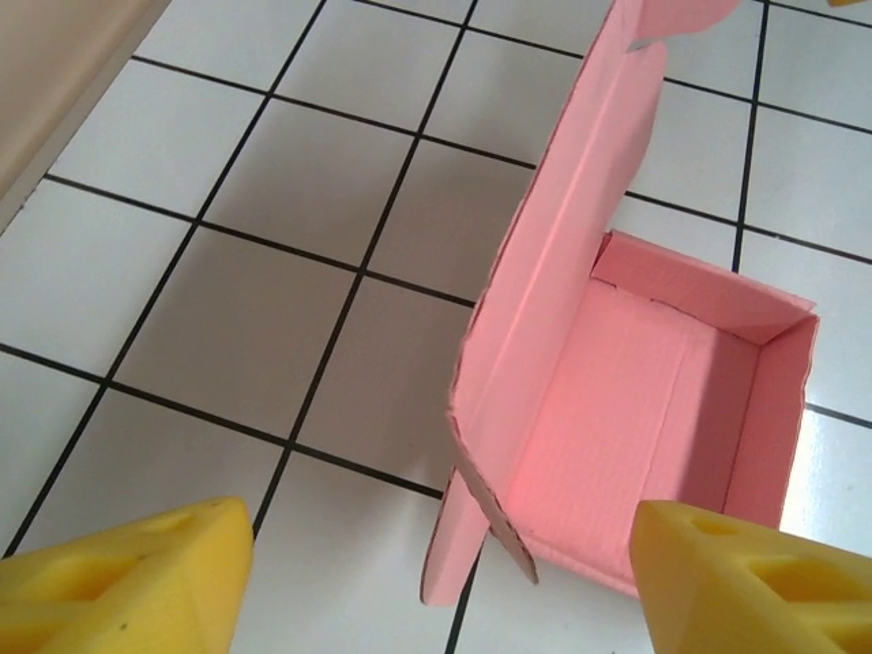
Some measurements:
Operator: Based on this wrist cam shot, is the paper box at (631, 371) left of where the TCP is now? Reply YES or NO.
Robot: NO.
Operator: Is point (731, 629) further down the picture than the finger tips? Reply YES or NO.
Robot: YES.
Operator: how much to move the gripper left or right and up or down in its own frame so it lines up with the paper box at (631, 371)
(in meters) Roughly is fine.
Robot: 0.10 meters to the right, 0.07 meters down.
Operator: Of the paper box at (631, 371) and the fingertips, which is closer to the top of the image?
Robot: The paper box at (631, 371).
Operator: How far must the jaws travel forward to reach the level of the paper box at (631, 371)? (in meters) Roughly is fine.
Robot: 0.17 meters.
